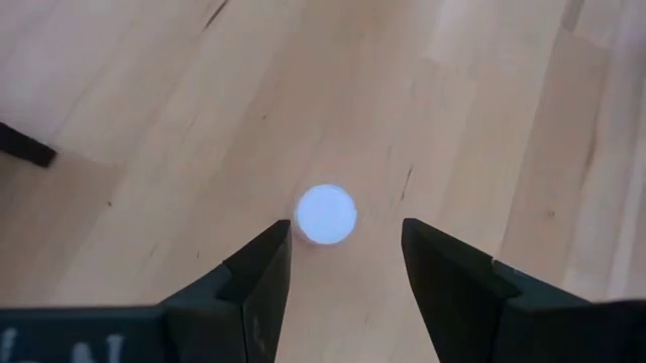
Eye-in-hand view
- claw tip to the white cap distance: 36 millimetres
